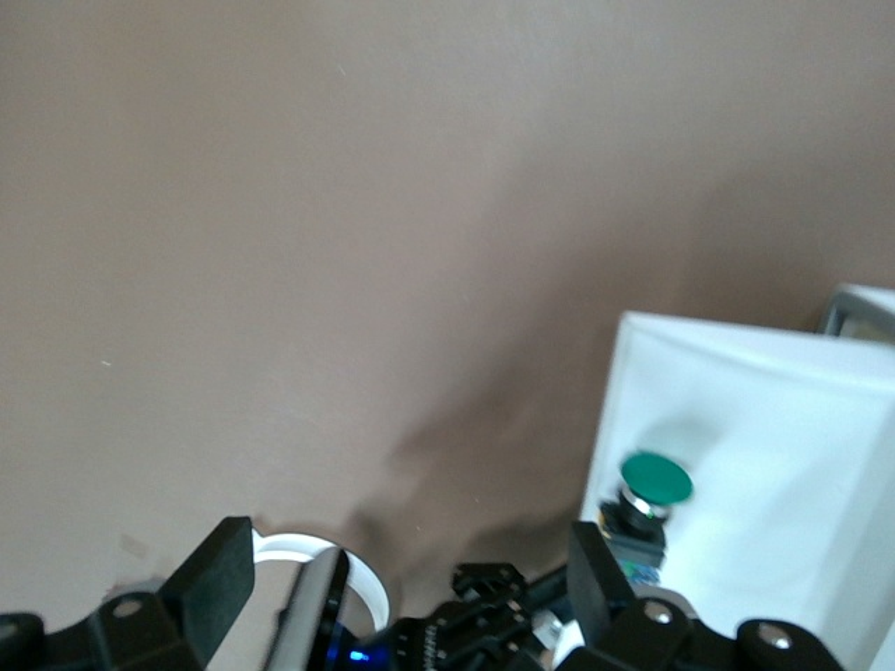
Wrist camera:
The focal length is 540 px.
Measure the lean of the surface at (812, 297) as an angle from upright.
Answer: About 90 degrees.
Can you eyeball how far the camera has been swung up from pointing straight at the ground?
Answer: About 26 degrees.
